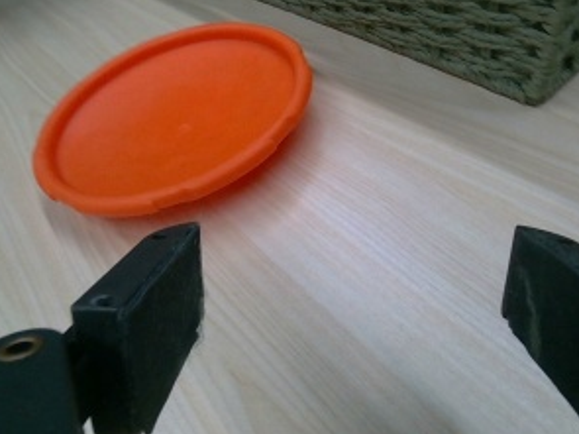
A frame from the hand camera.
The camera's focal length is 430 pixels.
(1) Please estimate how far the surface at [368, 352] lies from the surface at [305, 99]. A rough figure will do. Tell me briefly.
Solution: approx 12 cm
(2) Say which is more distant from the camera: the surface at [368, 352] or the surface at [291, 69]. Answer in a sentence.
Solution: I think the surface at [291, 69].
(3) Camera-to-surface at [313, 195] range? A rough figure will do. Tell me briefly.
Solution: 19 cm.
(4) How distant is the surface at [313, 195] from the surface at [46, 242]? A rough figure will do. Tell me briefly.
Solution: About 13 cm apart.
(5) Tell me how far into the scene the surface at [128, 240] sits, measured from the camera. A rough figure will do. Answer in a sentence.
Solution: It's about 20 cm away.
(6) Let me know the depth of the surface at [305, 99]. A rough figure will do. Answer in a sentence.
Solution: I'd say 20 cm.
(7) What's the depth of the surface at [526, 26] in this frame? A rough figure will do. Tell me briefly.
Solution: About 18 cm.
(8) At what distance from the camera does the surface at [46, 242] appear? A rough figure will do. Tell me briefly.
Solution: About 21 cm from the camera.
